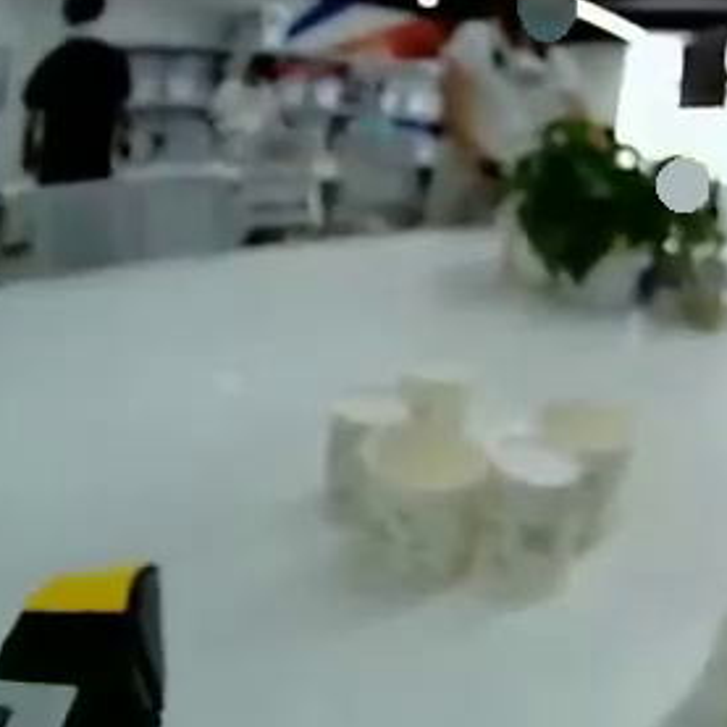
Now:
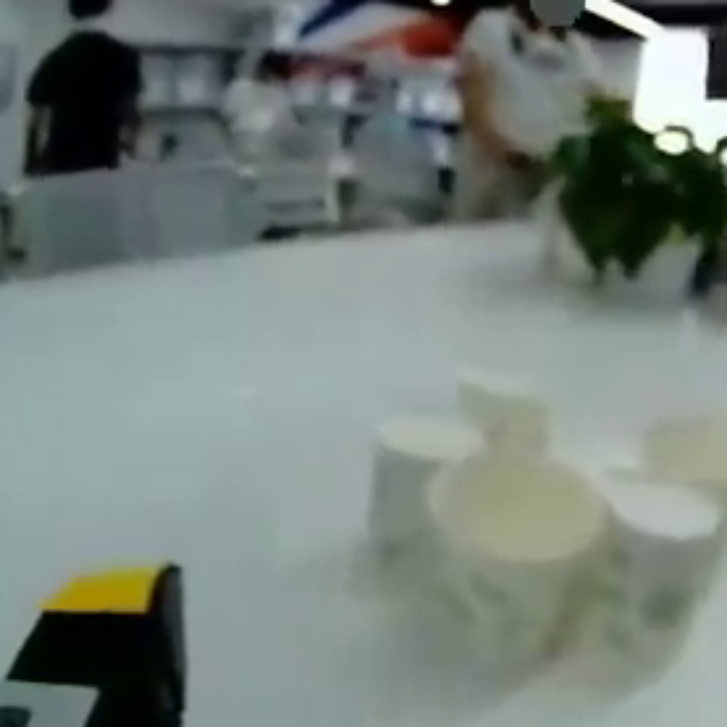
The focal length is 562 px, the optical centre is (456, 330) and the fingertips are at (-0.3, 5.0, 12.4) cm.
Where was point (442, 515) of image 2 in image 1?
[374, 466]
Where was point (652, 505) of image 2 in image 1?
[527, 460]
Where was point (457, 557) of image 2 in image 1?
[386, 498]
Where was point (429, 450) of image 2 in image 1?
[369, 418]
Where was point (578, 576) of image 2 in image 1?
[469, 512]
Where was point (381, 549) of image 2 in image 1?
[335, 497]
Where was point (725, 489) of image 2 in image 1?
[600, 454]
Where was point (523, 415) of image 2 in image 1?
[446, 395]
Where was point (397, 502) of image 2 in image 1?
[344, 459]
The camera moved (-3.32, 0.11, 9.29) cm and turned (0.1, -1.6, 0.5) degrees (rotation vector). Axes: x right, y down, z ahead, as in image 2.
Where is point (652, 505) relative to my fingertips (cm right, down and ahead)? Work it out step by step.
Same point in image 1: (527, 460)
Lens distortion: too large to triangulate
Depth ≈ 22.0 cm
Right of the camera ≈ 8.3 cm
Down from the camera ≈ 7.4 cm
Offset = (right, down, depth) − fingertips = (8.3, 7.4, 22.0) − (-0.3, 5.0, 12.4) = (8.6, 2.4, 9.6) cm
Would closing now pinch that exact spot? no
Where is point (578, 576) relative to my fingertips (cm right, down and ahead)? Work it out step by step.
Same point in image 1: (469, 512)
Lens distortion: too large to triangulate
Depth ≈ 20.8 cm
Right of the camera ≈ 5.0 cm
Down from the camera ≈ 10.0 cm
Offset = (right, down, depth) − fingertips = (5.0, 10.0, 20.8) − (-0.3, 5.0, 12.4) = (5.3, 5.0, 8.4) cm
Would closing now pinch that exact spot? no
